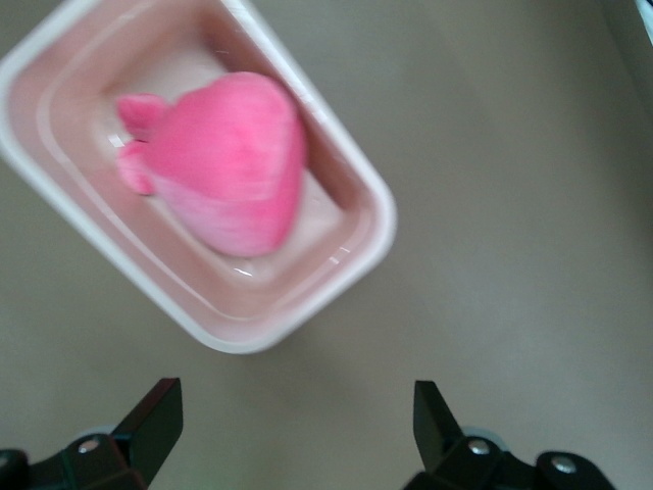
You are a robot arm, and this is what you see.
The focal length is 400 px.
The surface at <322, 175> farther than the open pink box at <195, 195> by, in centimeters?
About 12.7 cm.
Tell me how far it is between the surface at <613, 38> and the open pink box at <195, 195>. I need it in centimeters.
Around 56.2 cm, point to point.
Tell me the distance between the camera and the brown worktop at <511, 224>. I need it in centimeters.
55.6 cm.
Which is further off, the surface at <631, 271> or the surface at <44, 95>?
The surface at <631, 271> lies farther out.
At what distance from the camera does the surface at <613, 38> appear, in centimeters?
Maybe 51.0 cm.
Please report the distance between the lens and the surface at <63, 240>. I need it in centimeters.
Its depth is about 48.0 cm.
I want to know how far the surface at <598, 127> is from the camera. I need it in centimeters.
Close to 53.9 cm.
